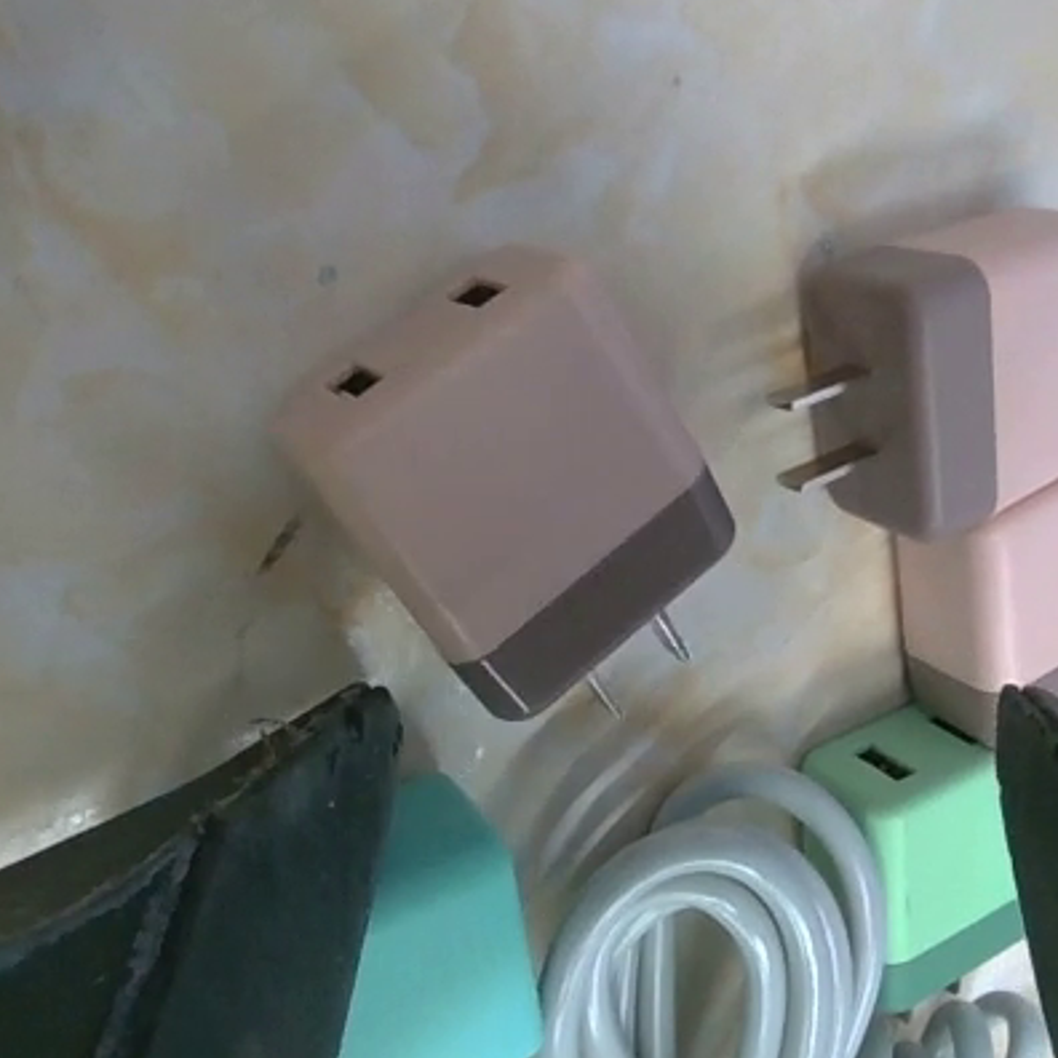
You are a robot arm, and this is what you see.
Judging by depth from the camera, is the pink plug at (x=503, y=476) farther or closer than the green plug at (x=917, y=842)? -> closer
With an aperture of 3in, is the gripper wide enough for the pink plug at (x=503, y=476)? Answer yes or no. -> Yes.
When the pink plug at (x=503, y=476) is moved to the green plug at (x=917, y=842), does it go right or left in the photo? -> right
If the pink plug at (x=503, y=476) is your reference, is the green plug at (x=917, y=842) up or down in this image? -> down
